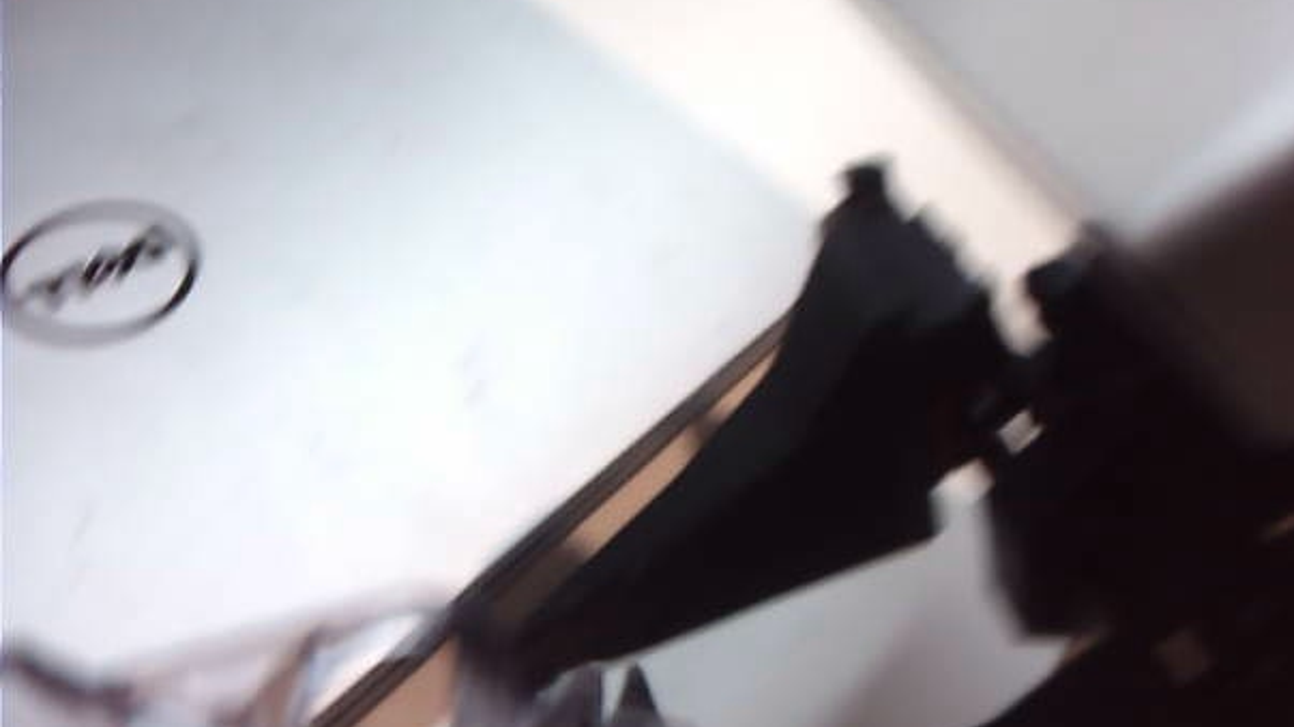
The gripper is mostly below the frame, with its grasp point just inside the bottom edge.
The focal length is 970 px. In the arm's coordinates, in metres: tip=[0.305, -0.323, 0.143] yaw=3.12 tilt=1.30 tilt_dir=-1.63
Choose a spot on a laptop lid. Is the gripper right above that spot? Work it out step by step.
Laptop lid: at (322, 333)
Going straight down, the gripper lands: below the image
Error right in the image ≈ -0.068 m
Error up in the image ≈ 0.114 m
Image right, in the arm's axes = (cos(yaw), sin(yaw)) = (cos(3.12), sin(3.12)) = (-1.000, 0.022)
Image up, in the arm's axes = (-sin(yaw), cos(yaw)) = (-0.022, -1.000)
Move = error right · image right + error up · image up = -0.068 · (-1.000, 0.022) + 0.114 · (-0.022, -1.000) = (0.065, -0.115) m
New position = tip + move = (0.305, -0.323) + (0.065, -0.115) = (0.370, -0.438) m
Distance to move = √(0.065² + (-0.115)²) = 0.132 m
Lined up (within 0.02 m)? 0.132 ≥ 0.02, so no
